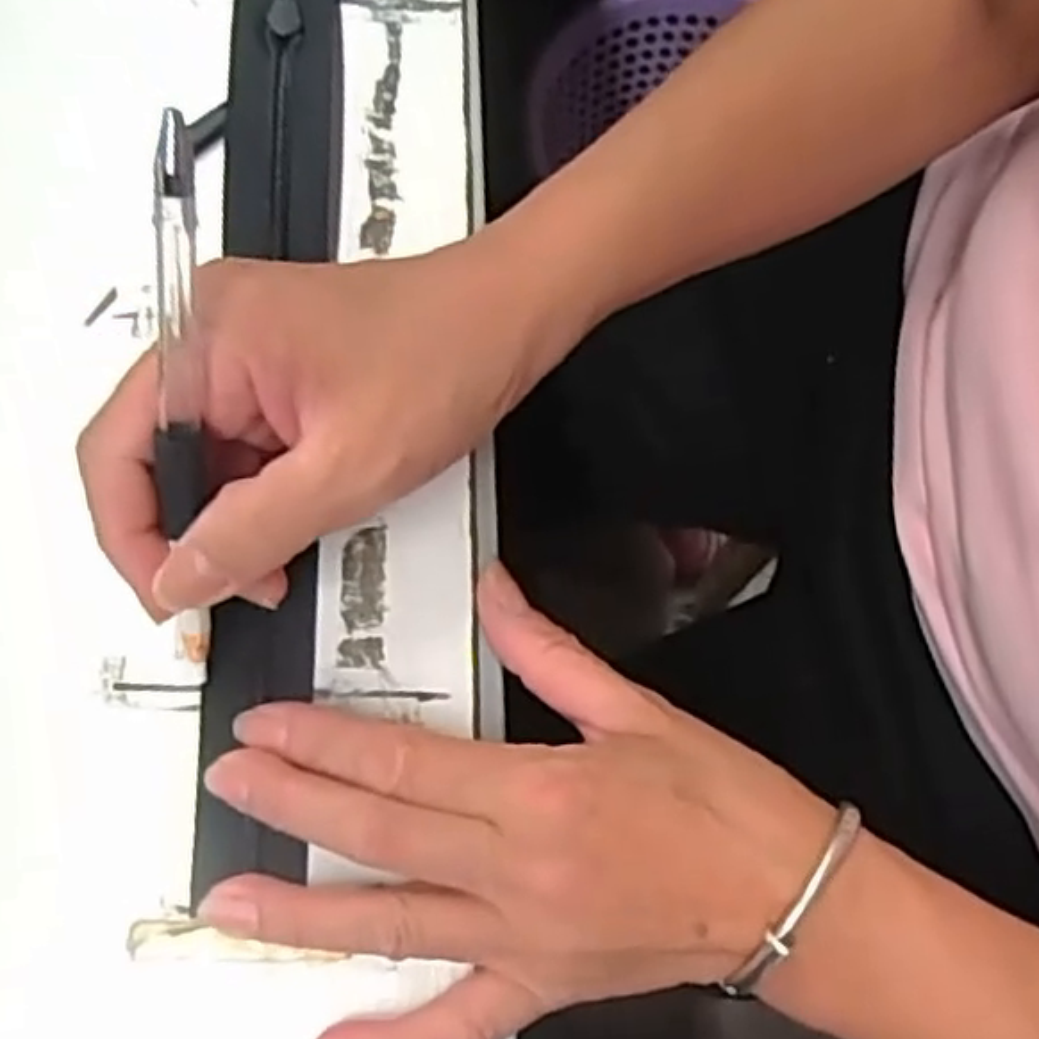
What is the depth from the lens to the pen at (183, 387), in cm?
26.1
